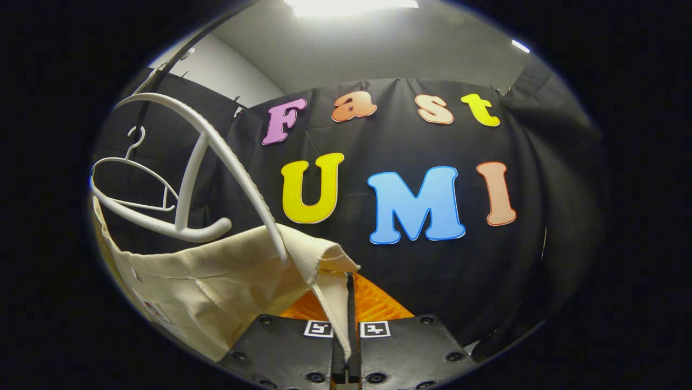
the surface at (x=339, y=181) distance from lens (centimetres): 67.0
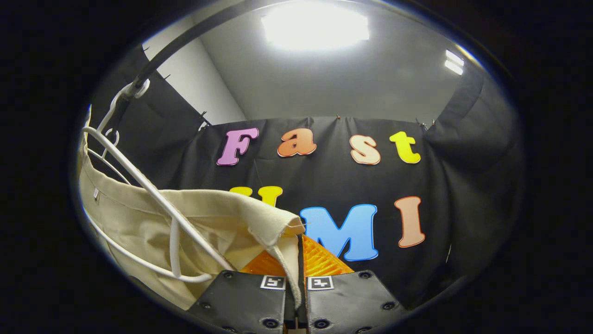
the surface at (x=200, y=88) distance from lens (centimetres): 145.3
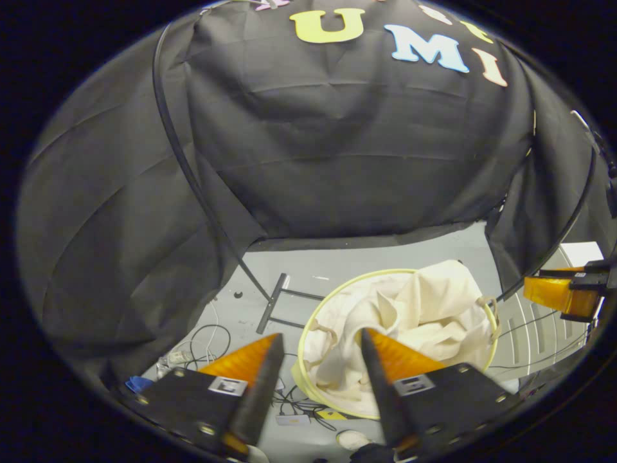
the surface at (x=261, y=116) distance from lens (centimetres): 64.4
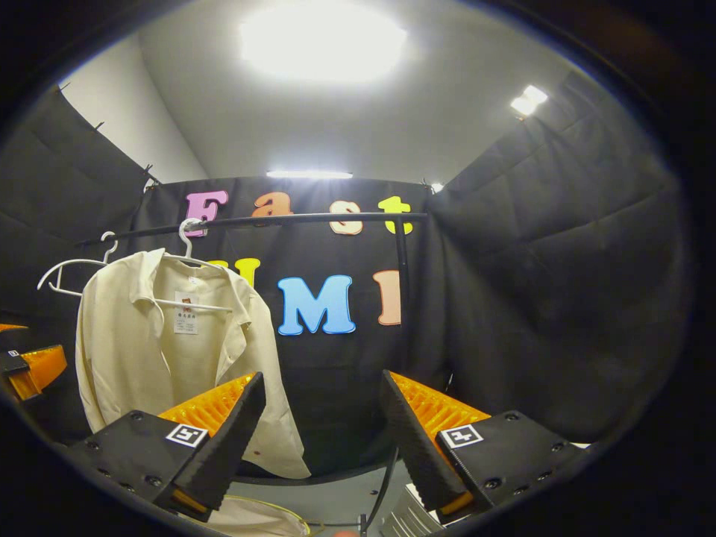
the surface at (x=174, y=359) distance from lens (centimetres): 30.2
